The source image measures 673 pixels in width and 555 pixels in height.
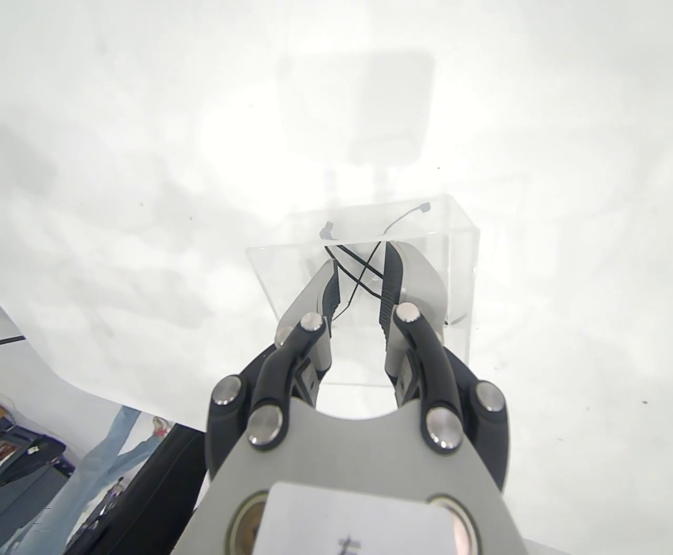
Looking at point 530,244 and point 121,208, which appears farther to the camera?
point 121,208

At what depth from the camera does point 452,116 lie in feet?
0.33

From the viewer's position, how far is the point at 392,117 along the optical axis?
106mm

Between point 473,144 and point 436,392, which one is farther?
point 473,144

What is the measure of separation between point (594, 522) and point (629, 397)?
0.746 feet

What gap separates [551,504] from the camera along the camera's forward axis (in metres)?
0.24

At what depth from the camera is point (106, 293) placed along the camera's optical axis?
207mm

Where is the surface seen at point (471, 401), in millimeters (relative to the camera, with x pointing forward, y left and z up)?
(66, -32, -40)

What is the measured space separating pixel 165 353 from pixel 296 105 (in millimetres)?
273

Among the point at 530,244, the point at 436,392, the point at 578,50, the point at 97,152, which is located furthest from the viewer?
the point at 97,152

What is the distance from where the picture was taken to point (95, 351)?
0.26m

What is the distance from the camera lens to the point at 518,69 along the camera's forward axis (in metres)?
0.09

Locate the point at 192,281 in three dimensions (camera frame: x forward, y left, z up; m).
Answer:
(0.184, 0.129, -0.017)

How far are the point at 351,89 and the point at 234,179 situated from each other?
81 millimetres

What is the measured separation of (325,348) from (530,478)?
11.50 inches

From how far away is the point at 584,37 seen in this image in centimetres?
8.3

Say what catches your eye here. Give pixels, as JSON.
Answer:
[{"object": "clear box", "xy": [462, 274]}]

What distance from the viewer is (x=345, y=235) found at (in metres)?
0.14
